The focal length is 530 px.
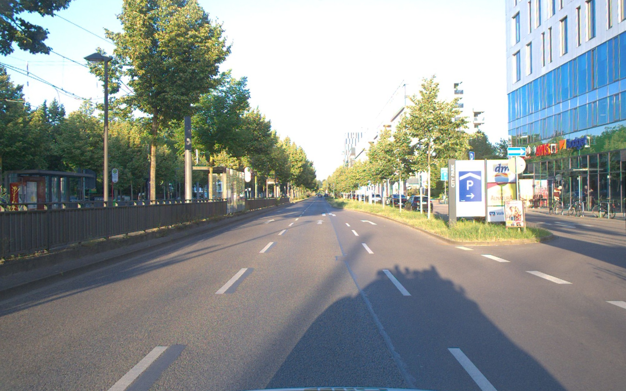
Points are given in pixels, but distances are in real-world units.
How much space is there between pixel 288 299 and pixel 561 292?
4.22m

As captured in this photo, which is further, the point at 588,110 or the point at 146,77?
the point at 588,110

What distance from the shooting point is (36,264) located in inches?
375

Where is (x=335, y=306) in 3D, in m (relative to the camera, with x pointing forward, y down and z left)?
(7.37, 1.52, -0.24)

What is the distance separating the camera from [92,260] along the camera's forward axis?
10895mm

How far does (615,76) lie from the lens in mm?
33683

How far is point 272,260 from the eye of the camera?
39.9 feet

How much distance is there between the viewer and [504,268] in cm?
1075

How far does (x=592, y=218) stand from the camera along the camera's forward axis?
28749 mm

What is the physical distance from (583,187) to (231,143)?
2621 cm

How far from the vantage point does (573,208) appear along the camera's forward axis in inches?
1287

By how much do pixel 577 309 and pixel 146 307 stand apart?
575 centimetres

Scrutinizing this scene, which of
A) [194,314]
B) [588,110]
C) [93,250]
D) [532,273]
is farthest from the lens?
[588,110]

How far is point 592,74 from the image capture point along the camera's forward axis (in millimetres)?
36357

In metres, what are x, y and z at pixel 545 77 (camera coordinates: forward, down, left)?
(43.87, -9.11, -18.94)

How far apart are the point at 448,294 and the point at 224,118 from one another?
20821 millimetres

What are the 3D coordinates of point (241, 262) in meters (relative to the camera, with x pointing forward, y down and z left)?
(11.69, 1.49, 1.70)

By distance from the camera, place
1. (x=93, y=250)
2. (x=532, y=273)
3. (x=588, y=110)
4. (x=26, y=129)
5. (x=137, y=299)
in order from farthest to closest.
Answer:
(x=588, y=110) → (x=26, y=129) → (x=93, y=250) → (x=532, y=273) → (x=137, y=299)

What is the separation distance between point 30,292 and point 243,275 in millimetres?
3512

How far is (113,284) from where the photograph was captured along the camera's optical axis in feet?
28.8

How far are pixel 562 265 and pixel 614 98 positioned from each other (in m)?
27.5

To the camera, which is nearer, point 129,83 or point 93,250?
point 93,250

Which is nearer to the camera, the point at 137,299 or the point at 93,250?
the point at 137,299
